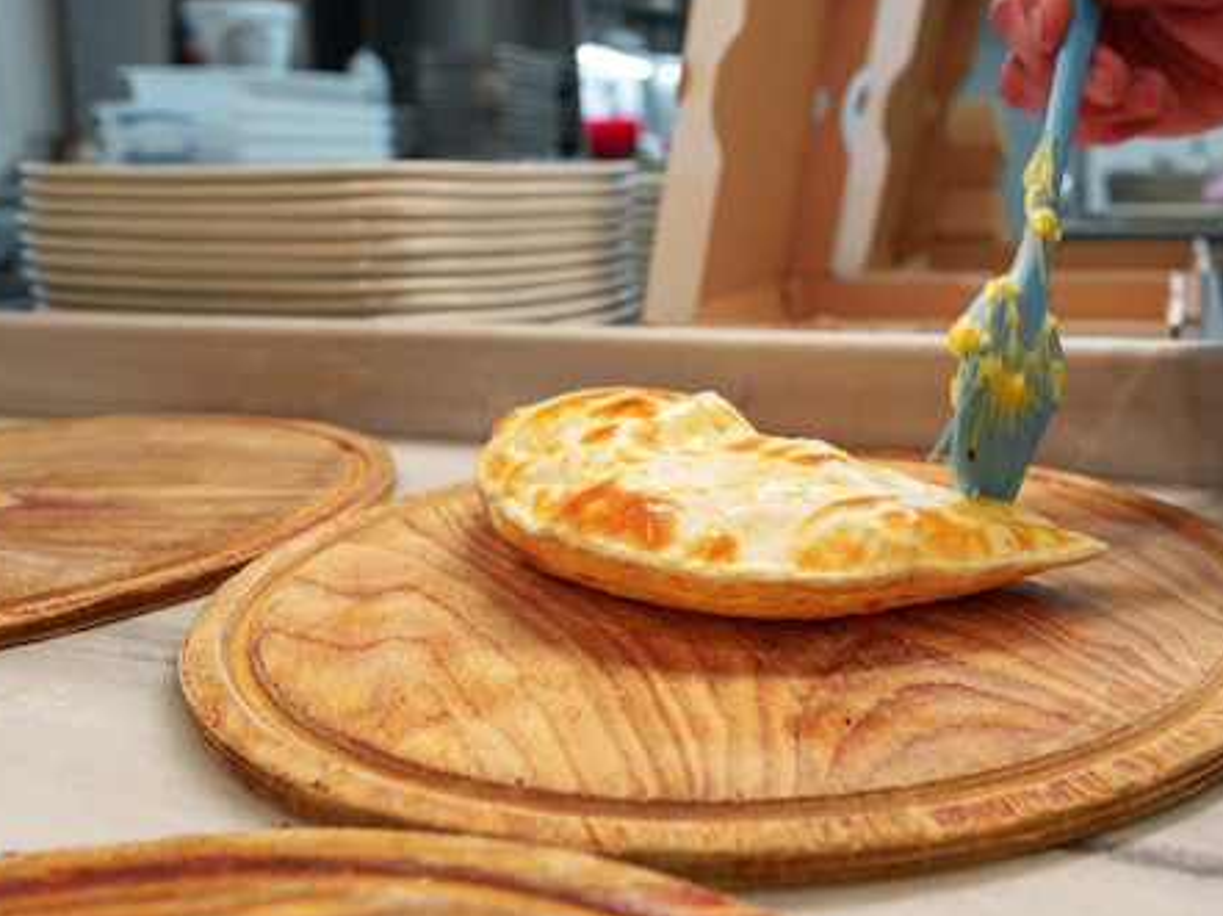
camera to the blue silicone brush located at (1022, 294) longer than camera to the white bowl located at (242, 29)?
no

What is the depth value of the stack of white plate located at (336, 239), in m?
Roughly 0.799 m.

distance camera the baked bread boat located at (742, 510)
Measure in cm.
Maybe 51.3 cm.

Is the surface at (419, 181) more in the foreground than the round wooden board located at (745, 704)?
no

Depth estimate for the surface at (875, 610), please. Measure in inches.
Depth: 19.8 in.

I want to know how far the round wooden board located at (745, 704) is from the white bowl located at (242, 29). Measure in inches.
Roughly 55.0 in in a straight line.

